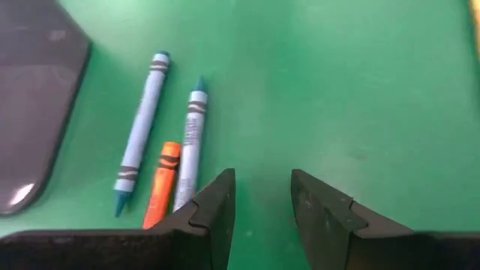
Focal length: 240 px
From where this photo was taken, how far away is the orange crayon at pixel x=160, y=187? Approx. 11.4 cm
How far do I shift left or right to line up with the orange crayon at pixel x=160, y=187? 4.9 cm left
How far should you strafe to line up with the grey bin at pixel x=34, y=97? 11.5 cm left
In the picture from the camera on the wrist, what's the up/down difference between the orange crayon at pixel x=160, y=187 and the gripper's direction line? 0.6 cm down
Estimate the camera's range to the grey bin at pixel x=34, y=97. Approx. 12.1 cm
